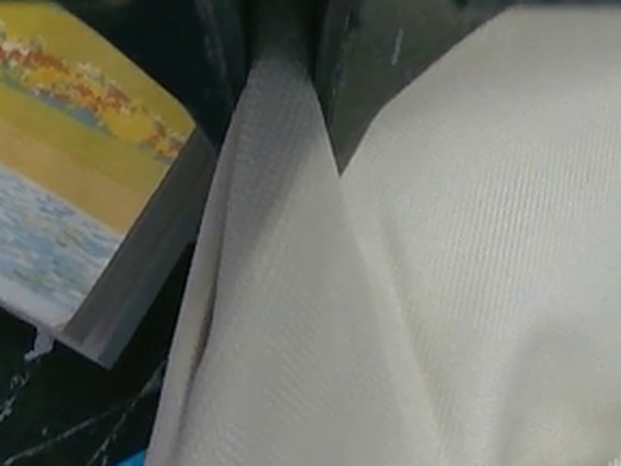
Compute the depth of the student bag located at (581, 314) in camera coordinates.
162 mm
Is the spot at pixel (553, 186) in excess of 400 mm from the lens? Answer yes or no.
No
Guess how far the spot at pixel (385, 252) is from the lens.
161 mm
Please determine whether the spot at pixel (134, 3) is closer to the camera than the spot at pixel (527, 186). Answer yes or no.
Yes
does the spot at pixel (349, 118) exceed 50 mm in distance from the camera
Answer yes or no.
Yes
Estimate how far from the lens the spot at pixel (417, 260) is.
161 mm
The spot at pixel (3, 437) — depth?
182 mm
